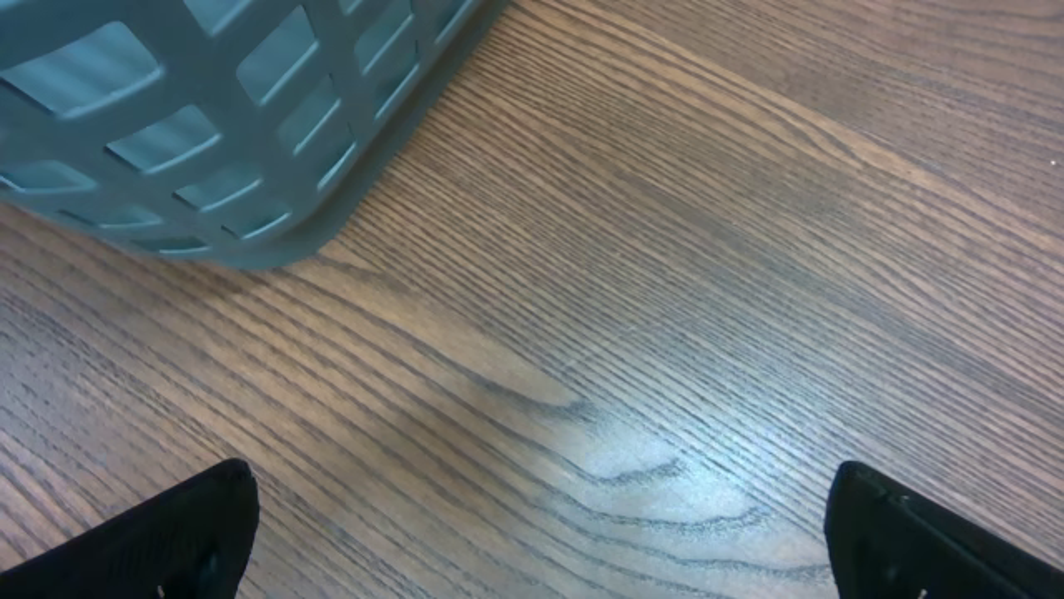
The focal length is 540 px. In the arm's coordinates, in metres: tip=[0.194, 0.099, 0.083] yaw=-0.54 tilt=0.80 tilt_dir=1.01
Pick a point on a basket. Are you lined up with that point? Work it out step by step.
Basket: pixel (183, 185)
Going straight down, the gripper lands at: (525, 492)
Error right in the image: about -0.081 m
Error up in the image: about 0.067 m
Image right, in the arm's axes = (cos(yaw), sin(yaw)) = (cos(-0.54), sin(-0.54)) = (0.858, -0.514)
Image up, in the arm's axes = (-sin(yaw), cos(yaw)) = (0.514, 0.858)
Move = error right * image right + error up * image up = -0.081 * (0.858, -0.514) + 0.067 * (0.514, 0.858) = (-0.035, 0.099) m
Goal = tip + move = (0.194, 0.099) + (-0.035, 0.099) = (0.159, 0.198) m
Distance to move = sqrt((-0.035)^2 + 0.099^2) = 0.105 m
Lined up (within 0.02 m)? 0.105 >= 0.02, so no
